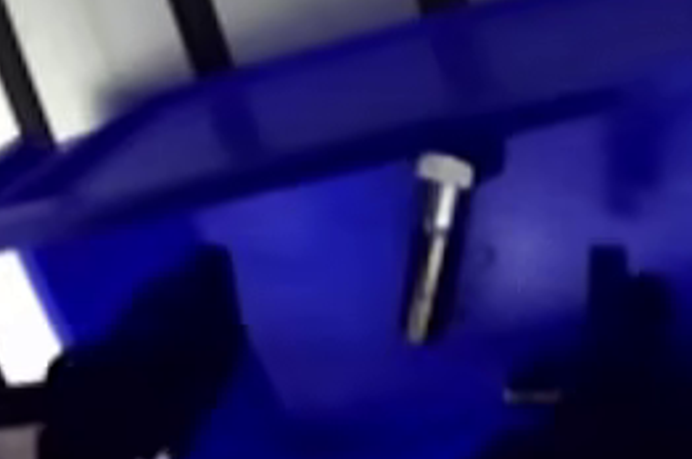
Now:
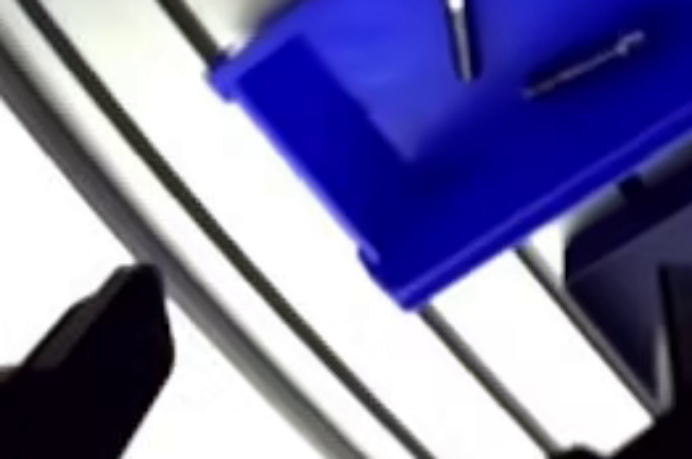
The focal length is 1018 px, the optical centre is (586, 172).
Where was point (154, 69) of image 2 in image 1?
out of view
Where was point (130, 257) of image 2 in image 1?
out of view
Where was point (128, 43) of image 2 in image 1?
out of view
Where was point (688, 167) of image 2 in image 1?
out of view
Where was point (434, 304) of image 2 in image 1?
out of view
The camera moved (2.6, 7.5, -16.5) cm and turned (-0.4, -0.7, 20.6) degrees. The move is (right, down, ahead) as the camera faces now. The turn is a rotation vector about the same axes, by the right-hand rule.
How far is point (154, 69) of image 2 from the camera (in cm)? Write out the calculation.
Same point in image 1: out of view, so can't triangulate
Estimated depth ≈ 36.7 cm
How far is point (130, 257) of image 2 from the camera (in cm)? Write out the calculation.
Same point in image 1: out of view, so can't triangulate
Estimated depth ≈ 38.1 cm
